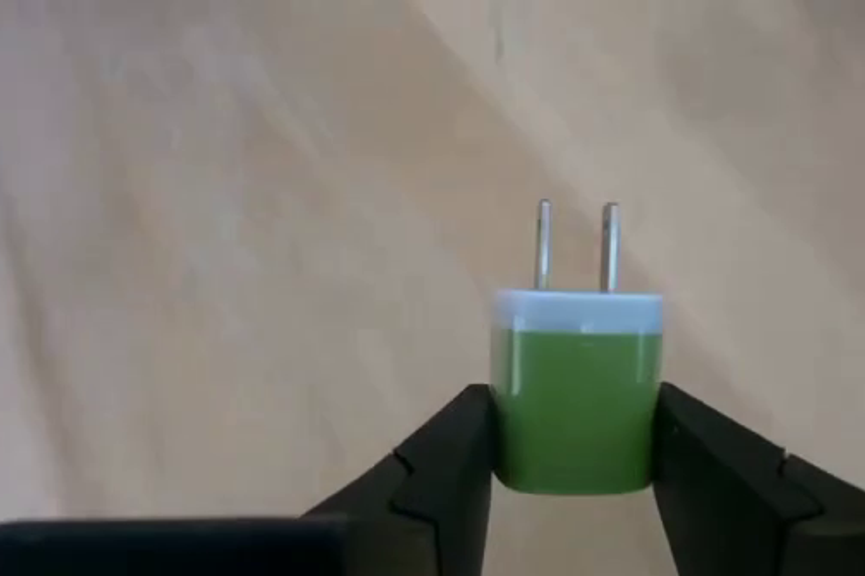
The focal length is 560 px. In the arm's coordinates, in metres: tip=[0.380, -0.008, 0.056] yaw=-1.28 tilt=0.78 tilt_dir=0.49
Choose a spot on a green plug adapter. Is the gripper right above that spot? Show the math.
Green plug adapter: at (575, 400)
Where the gripper would land: (567, 406)
Offset right in the picture: about 0.003 m
Offset up in the picture: about -0.003 m
Picture right, in the arm's axes = (cos(yaw), sin(yaw)) = (cos(-1.28), sin(-1.28)) = (0.287, -0.958)
Picture up, in the arm's axes = (-sin(yaw), cos(yaw)) = (0.958, 0.287)
Move = offset right * picture right + offset up * picture up = 0.003 * (0.287, -0.958) + (-0.003) * (0.958, 0.287) = (-0.002, -0.004) m
New position = tip + move = (0.380, -0.008) + (-0.002, -0.004) = (0.378, -0.012) m
Length of the move = sqrt((-0.002)^2 + (-0.004)^2) = 0.004 m
Lined up (within 0.02 m)? 0.004 < 0.02, so yes
